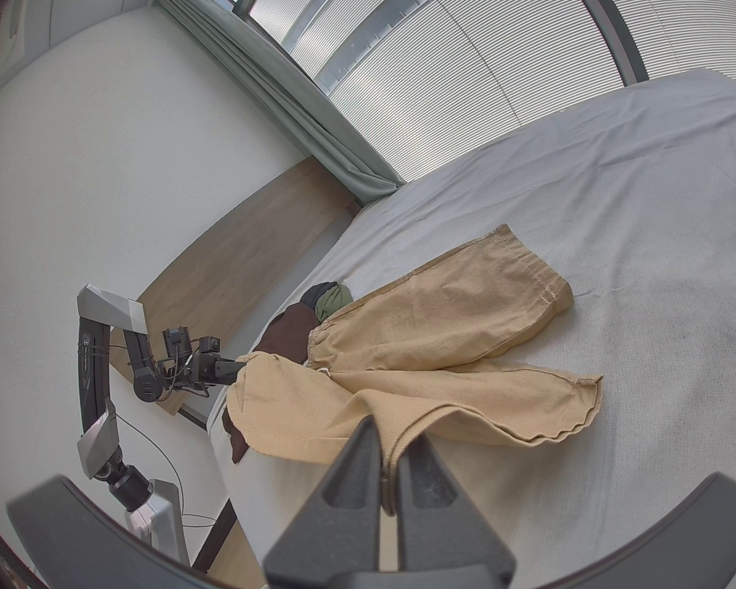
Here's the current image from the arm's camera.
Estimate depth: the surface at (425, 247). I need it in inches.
21.0

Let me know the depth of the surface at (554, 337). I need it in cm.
19.5

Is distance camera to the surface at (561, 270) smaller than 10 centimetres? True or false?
False.

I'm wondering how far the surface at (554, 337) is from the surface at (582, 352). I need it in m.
0.033

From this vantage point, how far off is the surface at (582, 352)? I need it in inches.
6.5

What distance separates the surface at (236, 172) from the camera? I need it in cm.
107.1

